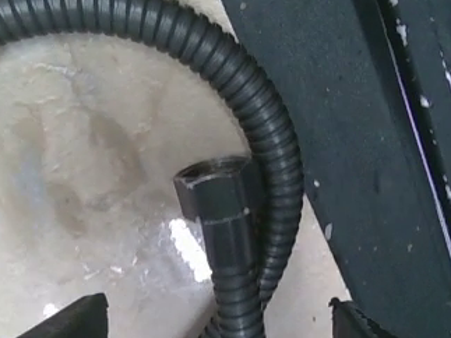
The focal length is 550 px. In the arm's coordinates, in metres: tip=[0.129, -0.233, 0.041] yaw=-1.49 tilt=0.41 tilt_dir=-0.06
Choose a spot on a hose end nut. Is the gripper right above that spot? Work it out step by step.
Hose end nut: pixel (221, 189)
Going straight down, the gripper lands at: (216, 286)
Error right in the picture ≈ 0.002 m
Error up in the picture ≈ 0.032 m
Picture right, in the arm's axes = (cos(yaw), sin(yaw)) = (cos(-1.49), sin(-1.49)) = (0.081, -0.997)
Picture up, in the arm's axes = (-sin(yaw), cos(yaw)) = (0.997, 0.081)
Move = error right * picture right + error up * picture up = 0.002 * (0.081, -0.997) + 0.032 * (0.997, 0.081) = (0.032, 0.001) m
Target = tip + move = (0.129, -0.233) + (0.032, 0.001) = (0.161, -0.232) m
Length of the move = sqrt(0.032^2 + 0.001^2) = 0.032 m
Lined up (within 0.02 m)? 0.032 >= 0.02, so no
